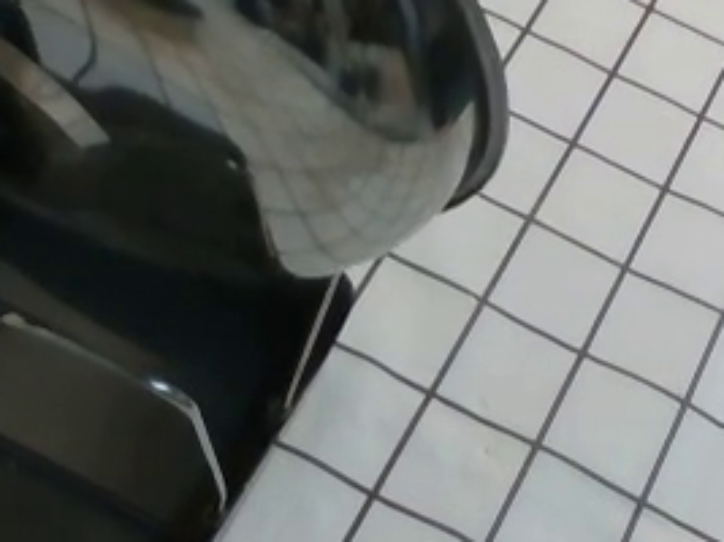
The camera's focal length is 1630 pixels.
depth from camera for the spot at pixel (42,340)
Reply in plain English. About 56.0 centimeters from the camera.
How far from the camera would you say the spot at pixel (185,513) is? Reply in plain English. That's 52.7 centimeters.
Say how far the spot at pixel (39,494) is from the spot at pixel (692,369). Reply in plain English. Roughly 24.3 centimeters.
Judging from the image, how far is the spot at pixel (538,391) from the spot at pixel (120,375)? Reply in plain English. About 14.8 centimeters, straight-line.
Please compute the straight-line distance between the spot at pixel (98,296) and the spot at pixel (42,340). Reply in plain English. Best guess: 2.7 centimeters.
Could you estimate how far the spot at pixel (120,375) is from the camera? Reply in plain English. The spot at pixel (120,375) sits about 55.1 centimeters away.
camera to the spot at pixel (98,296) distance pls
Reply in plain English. It's roughly 57.5 centimeters from the lens.
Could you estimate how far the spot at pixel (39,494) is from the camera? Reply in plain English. I'd say 52.2 centimeters.
